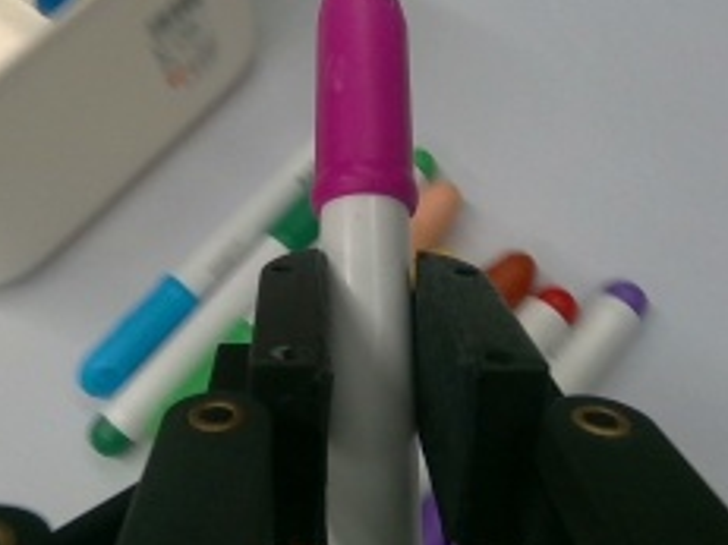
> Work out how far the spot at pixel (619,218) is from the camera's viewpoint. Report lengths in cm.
24.4 cm
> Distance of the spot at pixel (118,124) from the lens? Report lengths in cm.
23.6 cm
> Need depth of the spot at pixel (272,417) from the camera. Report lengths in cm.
7.5 cm
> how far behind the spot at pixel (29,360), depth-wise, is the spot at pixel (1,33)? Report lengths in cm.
7.4 cm
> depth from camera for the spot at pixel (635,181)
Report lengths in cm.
25.1 cm
